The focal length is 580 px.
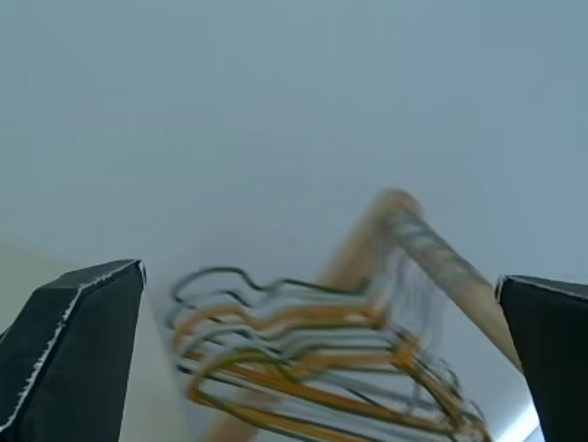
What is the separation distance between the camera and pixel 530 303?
96 millimetres

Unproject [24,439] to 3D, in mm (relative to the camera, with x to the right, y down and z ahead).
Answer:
(-28, 22, 57)

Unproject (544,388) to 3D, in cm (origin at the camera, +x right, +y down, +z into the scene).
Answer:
(3.9, 2.6, 8.9)

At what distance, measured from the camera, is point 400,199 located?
2.327 ft

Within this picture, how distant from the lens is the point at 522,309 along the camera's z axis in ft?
0.320

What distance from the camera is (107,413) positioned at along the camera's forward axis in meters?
0.084

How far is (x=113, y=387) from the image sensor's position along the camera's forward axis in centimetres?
8.9

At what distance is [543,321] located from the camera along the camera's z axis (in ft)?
0.298

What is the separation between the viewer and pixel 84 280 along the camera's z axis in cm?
8.4

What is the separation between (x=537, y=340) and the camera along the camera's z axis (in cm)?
9.2

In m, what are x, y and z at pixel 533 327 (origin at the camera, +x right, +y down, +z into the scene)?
(0.039, 0.017, 0.094)

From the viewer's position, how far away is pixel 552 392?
8.7 centimetres
